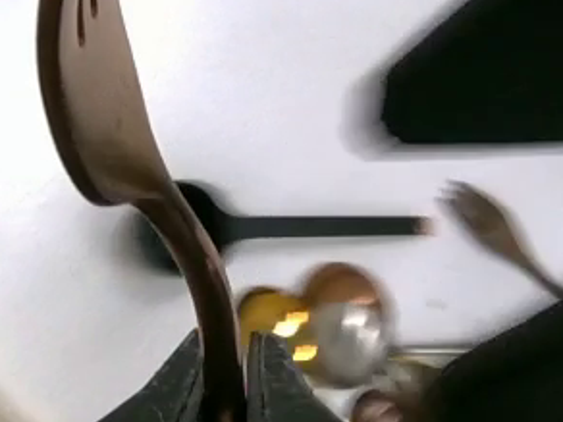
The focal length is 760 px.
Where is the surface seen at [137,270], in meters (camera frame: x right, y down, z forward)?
(-0.069, 0.029, 0.358)

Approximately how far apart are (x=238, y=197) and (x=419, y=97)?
266mm

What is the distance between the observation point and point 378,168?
42.3cm

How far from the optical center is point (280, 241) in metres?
0.392

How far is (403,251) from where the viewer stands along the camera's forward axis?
0.425 meters

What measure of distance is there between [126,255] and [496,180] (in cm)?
23.0

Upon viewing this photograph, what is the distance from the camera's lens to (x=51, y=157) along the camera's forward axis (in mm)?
347

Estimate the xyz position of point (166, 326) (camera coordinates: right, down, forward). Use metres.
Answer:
(-0.056, 0.056, 0.361)

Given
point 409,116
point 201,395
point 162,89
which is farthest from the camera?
point 162,89

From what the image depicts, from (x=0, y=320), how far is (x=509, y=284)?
29.0cm

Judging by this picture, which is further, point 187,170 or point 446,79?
point 187,170

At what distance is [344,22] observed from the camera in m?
0.424

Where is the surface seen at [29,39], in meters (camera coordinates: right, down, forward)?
(-0.116, -0.079, 0.350)

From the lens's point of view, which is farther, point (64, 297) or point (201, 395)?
point (64, 297)

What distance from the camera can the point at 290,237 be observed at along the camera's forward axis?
1.293ft

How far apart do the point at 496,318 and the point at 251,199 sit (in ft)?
0.556

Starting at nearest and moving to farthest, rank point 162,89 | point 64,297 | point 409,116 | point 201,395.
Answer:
point 201,395
point 409,116
point 64,297
point 162,89

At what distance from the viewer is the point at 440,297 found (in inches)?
17.00

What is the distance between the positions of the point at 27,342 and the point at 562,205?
0.331 m

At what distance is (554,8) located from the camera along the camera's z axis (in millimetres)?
115

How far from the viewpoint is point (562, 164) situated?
1.584ft

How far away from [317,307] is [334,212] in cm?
5.3

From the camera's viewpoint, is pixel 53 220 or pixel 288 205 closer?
pixel 53 220
